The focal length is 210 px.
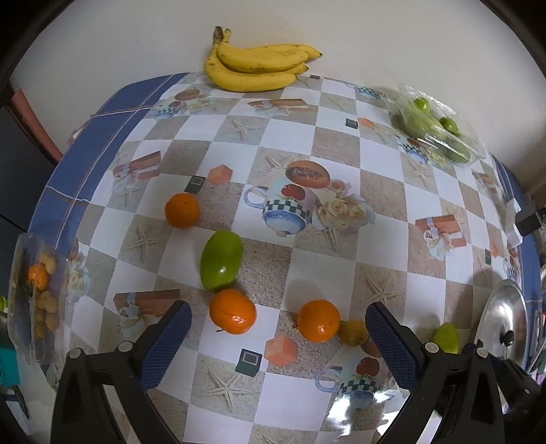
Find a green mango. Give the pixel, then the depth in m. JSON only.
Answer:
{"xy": [221, 260], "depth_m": 0.172}

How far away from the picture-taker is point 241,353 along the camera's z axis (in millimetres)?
172

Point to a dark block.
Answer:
[527, 220]

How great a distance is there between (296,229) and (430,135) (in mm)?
294

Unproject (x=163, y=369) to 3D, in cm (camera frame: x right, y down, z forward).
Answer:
(-5.1, 5.8, 7.1)

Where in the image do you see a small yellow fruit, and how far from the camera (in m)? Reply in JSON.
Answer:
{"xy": [353, 332], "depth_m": 0.161}

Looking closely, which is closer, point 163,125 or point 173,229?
point 173,229

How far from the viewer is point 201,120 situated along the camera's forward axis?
0.274 meters

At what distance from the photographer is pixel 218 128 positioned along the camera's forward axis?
0.266m

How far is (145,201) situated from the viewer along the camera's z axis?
8.89 inches

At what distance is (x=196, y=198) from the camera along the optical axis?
0.743 ft

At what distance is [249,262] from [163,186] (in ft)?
0.492

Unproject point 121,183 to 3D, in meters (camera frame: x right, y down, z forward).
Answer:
(-0.225, -0.082, 0.236)

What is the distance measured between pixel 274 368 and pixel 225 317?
0.070 meters

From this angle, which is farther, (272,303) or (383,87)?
(383,87)

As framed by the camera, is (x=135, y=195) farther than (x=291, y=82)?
No

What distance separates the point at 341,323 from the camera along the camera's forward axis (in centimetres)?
18.3

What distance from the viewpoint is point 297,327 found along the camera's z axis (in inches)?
7.18

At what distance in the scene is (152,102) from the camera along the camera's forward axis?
1.012 feet

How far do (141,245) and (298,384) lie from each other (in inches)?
8.76
